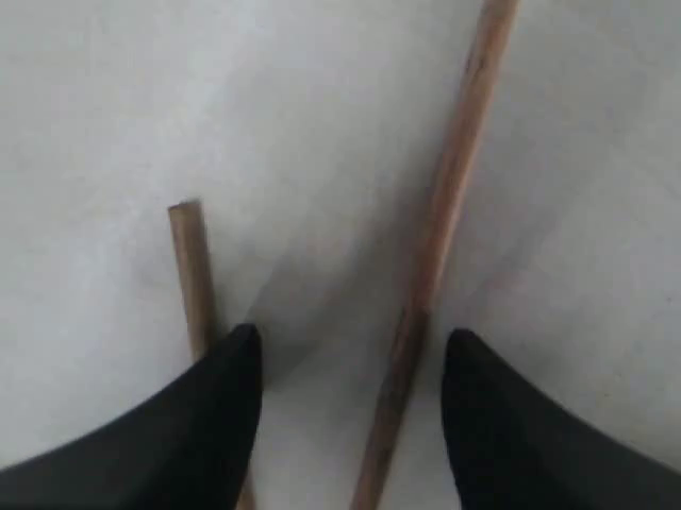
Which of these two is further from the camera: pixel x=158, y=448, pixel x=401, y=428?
Pixel x=401, y=428, I'd say.
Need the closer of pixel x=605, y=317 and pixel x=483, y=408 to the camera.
Pixel x=483, y=408 is nearer the lens.
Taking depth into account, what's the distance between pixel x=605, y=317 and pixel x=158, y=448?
Roughly 99 mm in a straight line.
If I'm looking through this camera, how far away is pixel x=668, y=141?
About 110 mm.
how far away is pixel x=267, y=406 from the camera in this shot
The camera is 129 mm from pixel x=267, y=406.
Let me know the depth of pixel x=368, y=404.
Close to 127 mm.
